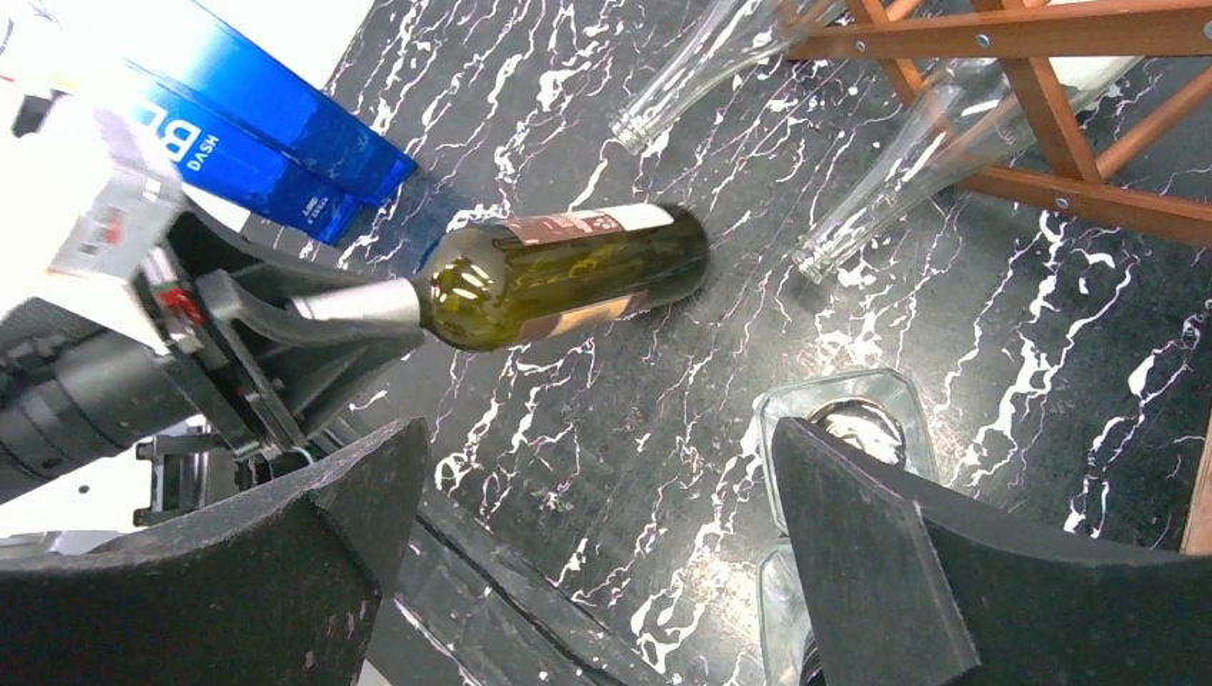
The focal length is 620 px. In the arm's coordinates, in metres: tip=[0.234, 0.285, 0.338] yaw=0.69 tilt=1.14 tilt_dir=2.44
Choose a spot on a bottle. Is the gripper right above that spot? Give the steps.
Bottle: pixel (523, 279)
Where the gripper would land: (757, 471)
Gap right in the image ≈ -0.098 m
Gap up in the image ≈ 0.099 m
Image right, in the arm's axes = (cos(yaw), sin(yaw)) = (cos(0.69), sin(0.69)) = (0.771, 0.637)
Image up, in the arm's axes = (-sin(yaw), cos(yaw)) = (-0.637, 0.771)
Move = gap right * image right + gap up * image up = -0.098 * (0.771, 0.637) + 0.099 * (-0.637, 0.771) = (-0.139, 0.014) m
Goal = tip + move = (0.234, 0.285) + (-0.139, 0.014) = (0.095, 0.299) m
Distance to move = sqrt((-0.139)^2 + 0.014^2) = 0.140 m
Lined up (within 0.02 m)? 0.140 >= 0.02, so no
